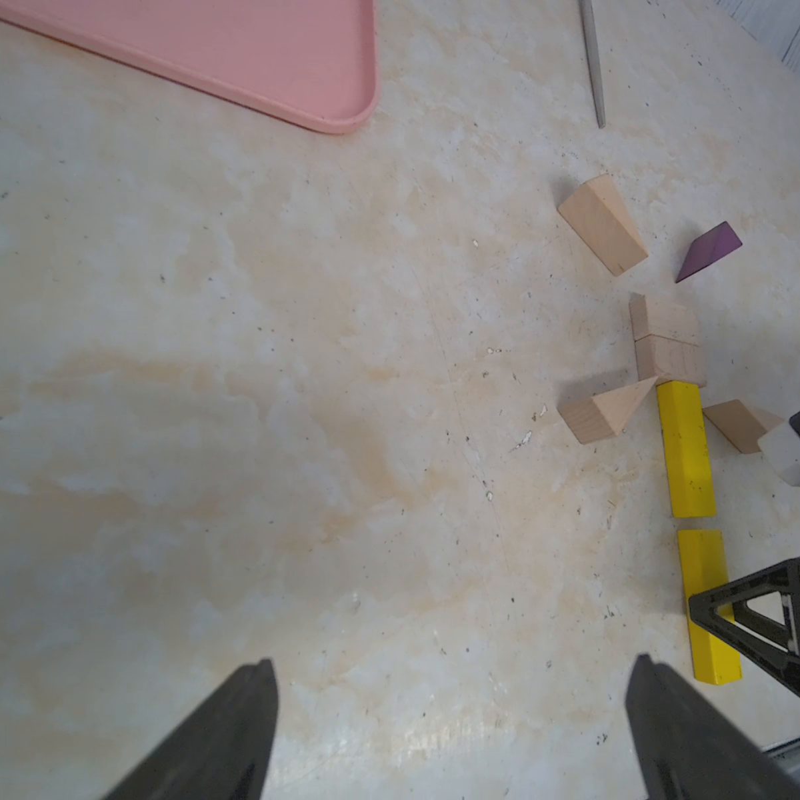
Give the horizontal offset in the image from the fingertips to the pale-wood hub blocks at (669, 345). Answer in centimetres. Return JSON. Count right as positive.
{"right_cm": 16.8}
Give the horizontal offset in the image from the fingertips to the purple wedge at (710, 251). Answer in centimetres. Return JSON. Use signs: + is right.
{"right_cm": 21.8}
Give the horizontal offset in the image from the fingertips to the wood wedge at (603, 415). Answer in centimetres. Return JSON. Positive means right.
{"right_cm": 9.6}
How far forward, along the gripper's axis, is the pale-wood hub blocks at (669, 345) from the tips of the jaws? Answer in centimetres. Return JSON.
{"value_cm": 24.1}
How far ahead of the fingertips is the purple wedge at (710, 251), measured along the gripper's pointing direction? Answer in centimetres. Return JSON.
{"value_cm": 30.6}
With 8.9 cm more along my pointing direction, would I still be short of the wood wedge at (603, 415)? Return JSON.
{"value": true}
